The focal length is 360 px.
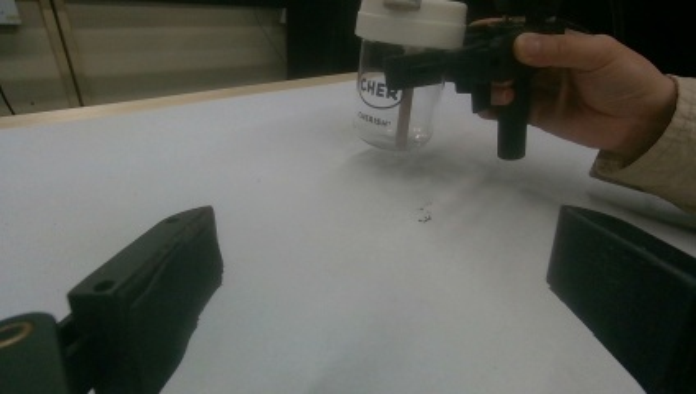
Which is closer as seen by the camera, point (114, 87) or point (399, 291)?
point (399, 291)

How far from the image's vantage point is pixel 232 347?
0.16m

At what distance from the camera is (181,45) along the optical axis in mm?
1497

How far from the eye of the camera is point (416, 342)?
0.566 feet

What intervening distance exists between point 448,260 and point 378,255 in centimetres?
4.6

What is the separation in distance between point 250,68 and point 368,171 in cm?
169.6

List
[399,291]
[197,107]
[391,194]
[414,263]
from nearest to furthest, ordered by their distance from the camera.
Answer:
1. [399,291]
2. [414,263]
3. [391,194]
4. [197,107]

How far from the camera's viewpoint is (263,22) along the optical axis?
1721 millimetres

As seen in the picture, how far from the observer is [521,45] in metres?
0.23

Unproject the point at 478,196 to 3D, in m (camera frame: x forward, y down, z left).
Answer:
(0.304, -0.001, -0.111)

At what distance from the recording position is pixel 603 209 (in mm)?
311

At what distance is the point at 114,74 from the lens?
4.424 feet

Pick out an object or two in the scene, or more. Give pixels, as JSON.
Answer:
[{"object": "clear glass jar", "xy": [391, 110]}]

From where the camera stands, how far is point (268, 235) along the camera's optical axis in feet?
0.76

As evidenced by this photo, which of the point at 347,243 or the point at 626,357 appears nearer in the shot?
the point at 626,357

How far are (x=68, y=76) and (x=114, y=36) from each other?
214mm

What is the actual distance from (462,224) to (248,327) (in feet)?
0.56

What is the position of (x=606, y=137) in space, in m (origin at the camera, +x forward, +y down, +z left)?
(0.271, -0.046, -0.198)
